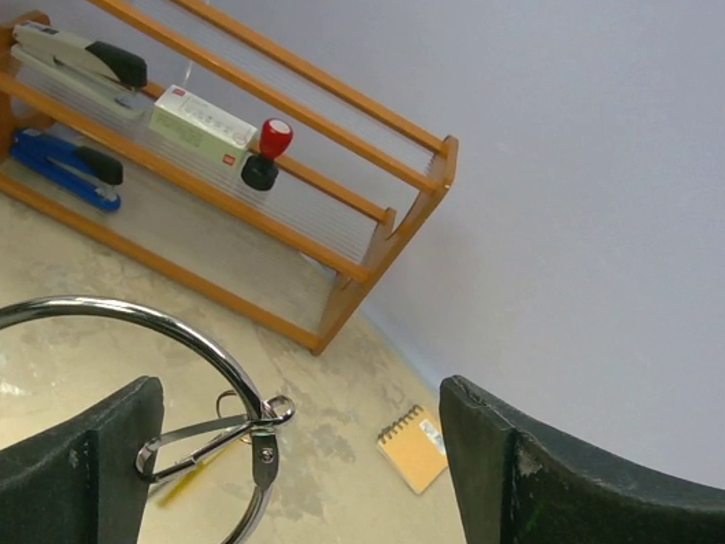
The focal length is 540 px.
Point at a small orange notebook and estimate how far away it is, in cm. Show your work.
Location: (413, 444)
Opposite edges: (396, 420), (440, 473)
Apparent size = √((440 − 396)² + (473 − 420)²) = 69 px
Actual size ≈ 8.5 cm
Distance from the camera = focal length × actual size / apparent size = 540 × 8.5 / 69 = 66.5 cm
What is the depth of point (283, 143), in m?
0.59
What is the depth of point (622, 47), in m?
0.52
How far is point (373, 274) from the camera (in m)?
0.60
